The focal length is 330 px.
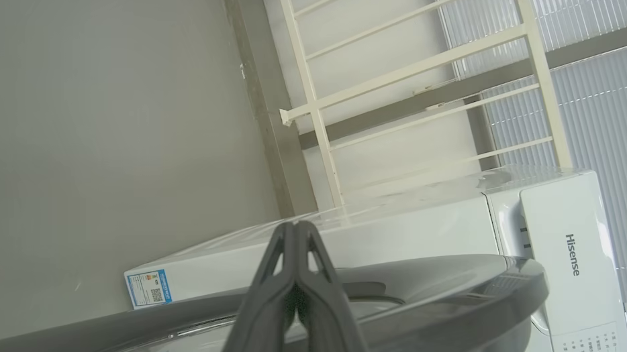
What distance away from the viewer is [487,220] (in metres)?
0.40

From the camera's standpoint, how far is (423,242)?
41.3 cm

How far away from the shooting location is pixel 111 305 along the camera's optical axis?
0.60 metres

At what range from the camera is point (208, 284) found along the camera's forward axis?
1.640 feet

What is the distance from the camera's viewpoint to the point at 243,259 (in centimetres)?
47.1

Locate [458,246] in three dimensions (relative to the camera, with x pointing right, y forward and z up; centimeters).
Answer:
(18.1, 40.4, -8.8)

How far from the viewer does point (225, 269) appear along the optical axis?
48.5 cm

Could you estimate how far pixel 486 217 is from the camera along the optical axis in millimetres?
397

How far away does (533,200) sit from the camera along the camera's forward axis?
38.2 cm

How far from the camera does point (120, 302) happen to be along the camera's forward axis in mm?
613
